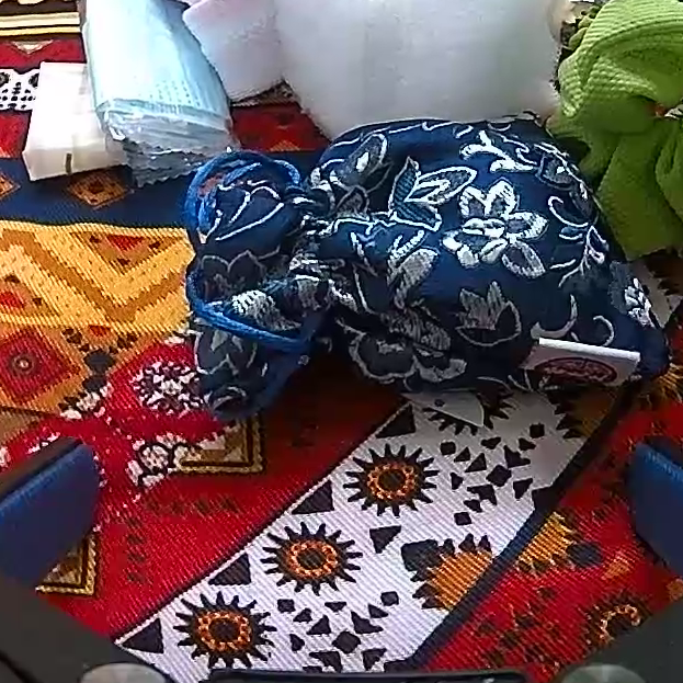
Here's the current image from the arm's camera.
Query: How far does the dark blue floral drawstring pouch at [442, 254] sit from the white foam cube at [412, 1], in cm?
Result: 5.7 centimetres.
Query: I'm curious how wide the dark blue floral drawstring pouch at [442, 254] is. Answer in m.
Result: 0.054 metres.
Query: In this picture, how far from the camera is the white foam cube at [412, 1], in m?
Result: 0.168 metres.
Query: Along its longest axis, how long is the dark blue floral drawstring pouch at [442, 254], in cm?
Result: 8.3 centimetres.
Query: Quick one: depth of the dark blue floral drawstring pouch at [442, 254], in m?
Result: 0.147 metres.
